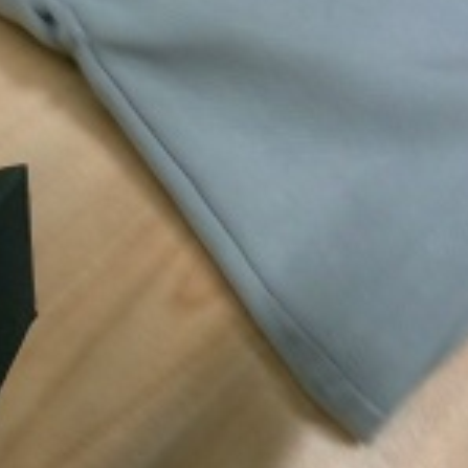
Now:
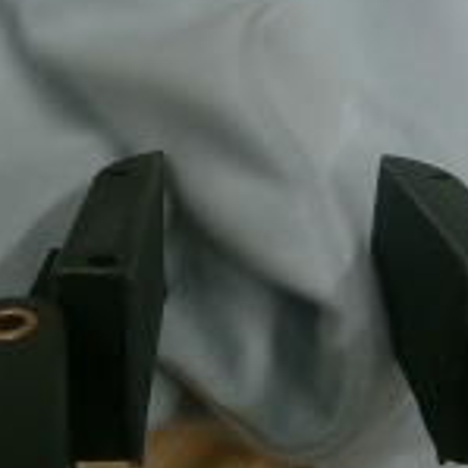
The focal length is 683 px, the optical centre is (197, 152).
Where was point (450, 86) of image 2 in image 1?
out of view
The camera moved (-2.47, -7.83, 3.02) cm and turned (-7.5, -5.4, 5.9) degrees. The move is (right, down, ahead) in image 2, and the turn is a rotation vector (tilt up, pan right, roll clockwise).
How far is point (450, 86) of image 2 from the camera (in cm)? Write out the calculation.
Same point in image 1: out of view, so can't triangulate
Depth ≈ 13.2 cm
